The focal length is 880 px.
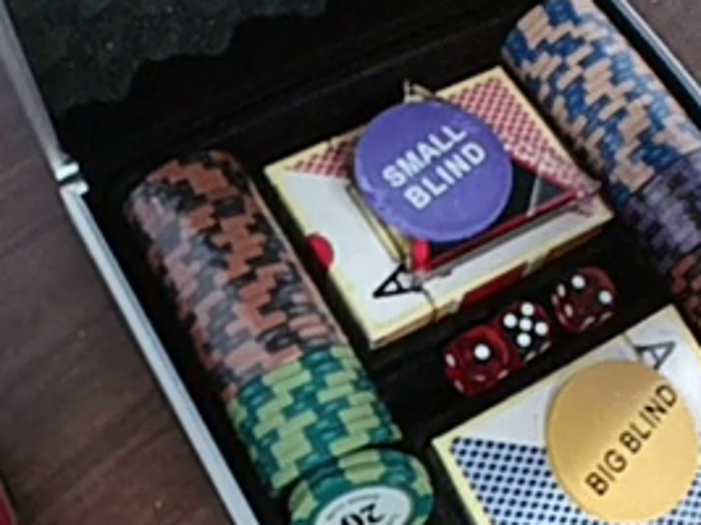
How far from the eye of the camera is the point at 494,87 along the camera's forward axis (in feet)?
0.956

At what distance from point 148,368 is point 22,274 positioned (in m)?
0.055

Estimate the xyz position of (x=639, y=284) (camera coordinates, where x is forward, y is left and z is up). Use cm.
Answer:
(27.4, -9.2, -0.5)

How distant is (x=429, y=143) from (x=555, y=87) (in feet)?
0.177

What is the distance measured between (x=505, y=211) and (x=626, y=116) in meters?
0.052

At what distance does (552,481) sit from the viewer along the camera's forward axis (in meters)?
0.236

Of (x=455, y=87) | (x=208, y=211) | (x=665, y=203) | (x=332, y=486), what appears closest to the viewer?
(x=332, y=486)

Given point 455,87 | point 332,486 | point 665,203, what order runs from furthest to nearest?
point 455,87 → point 665,203 → point 332,486

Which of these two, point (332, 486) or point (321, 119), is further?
point (321, 119)

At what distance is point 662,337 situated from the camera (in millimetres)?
258

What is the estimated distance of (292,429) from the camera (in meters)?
0.220

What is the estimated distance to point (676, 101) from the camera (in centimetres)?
28.9

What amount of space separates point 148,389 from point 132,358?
1.2 cm

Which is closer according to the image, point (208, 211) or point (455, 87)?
point (208, 211)

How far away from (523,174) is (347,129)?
0.057 m

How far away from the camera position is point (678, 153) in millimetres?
264

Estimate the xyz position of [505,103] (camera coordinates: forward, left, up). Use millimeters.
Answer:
(289, -52, 53)

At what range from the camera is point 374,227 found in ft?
0.871

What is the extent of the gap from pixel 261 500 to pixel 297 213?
87 millimetres

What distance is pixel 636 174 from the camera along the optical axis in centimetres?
26.9

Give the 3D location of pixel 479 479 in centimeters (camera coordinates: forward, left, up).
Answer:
(23.5, -3.6, -5.8)

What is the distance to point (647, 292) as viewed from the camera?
0.897 feet
